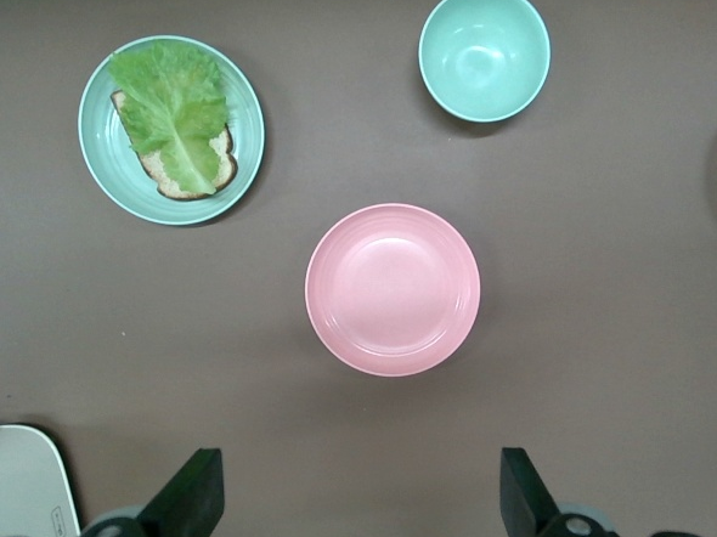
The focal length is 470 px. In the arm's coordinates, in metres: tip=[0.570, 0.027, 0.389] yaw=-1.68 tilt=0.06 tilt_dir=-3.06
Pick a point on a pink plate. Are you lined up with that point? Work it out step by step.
Pink plate: at (393, 282)
Going straight down, the gripper lands at: (380, 284)
Gap right in the image ≈ 0.015 m
Gap up in the image ≈ 0.002 m
Image right, in the arm's axes = (cos(yaw), sin(yaw)) = (cos(-1.68), sin(-1.68)) = (-0.109, -0.994)
Image up, in the arm's axes = (-sin(yaw), cos(yaw)) = (0.994, -0.109)
Move = gap right × image right + gap up × image up = 0.015 × (-0.109, -0.994) + 0.002 × (0.994, -0.109) = (0.000, -0.015) m
New position = tip + move = (0.570, 0.027) + (0.000, -0.015) = (0.570, 0.012) m
Distance to move = √(0.000² + (-0.015)²) = 0.015 m
Lined up (within 0.02 m)? 0.015 < 0.02, so yes
